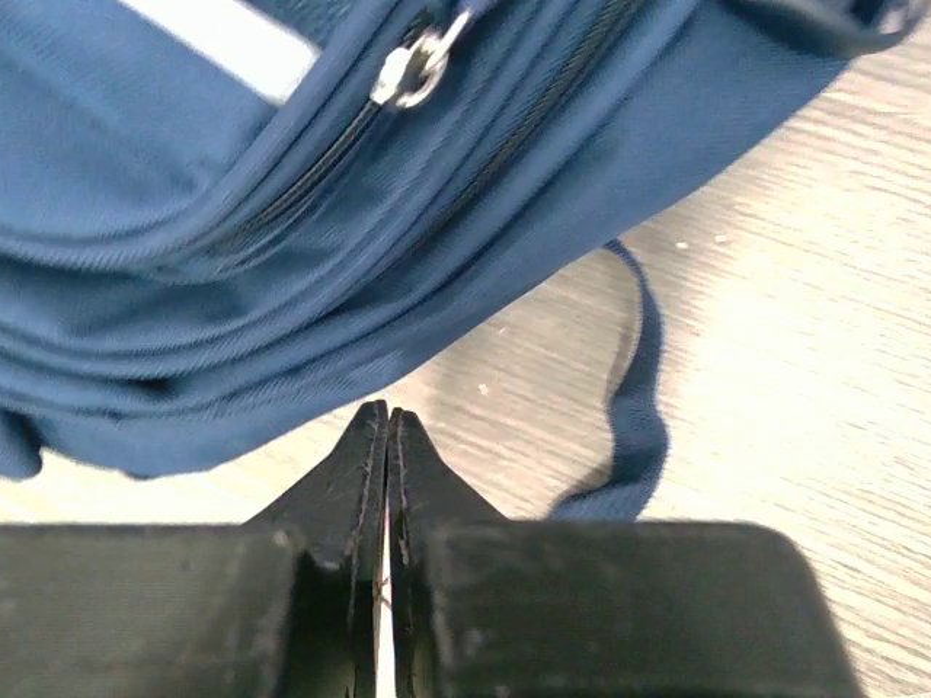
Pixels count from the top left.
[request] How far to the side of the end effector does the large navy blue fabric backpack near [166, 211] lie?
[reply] Left by 3.5 cm
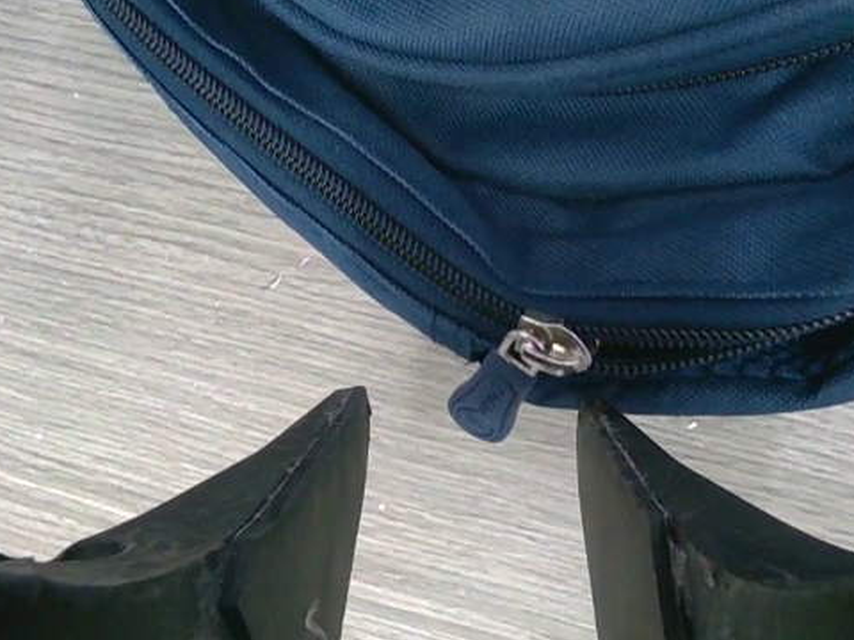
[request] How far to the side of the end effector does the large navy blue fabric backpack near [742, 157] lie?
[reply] Right by 4.7 cm
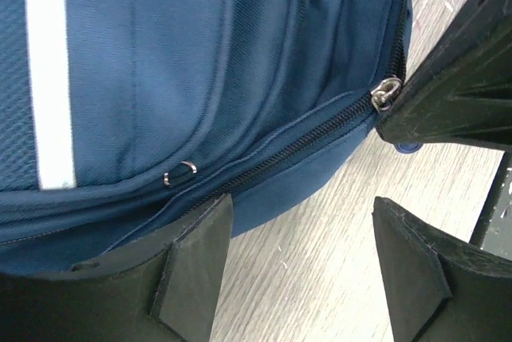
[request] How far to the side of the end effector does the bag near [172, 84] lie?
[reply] Left by 4.7 cm
